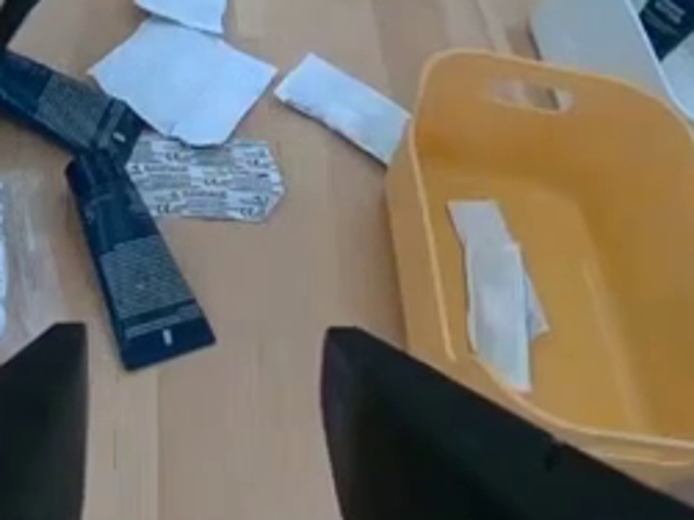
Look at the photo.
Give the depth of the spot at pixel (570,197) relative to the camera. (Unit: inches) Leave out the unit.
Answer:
21.2
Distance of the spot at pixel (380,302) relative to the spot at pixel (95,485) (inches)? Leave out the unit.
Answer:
6.8
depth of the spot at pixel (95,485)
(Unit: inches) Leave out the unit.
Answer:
13.7
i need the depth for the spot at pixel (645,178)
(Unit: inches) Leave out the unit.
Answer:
19.9
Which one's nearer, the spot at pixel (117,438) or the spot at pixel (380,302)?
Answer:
spot at pixel (117,438)
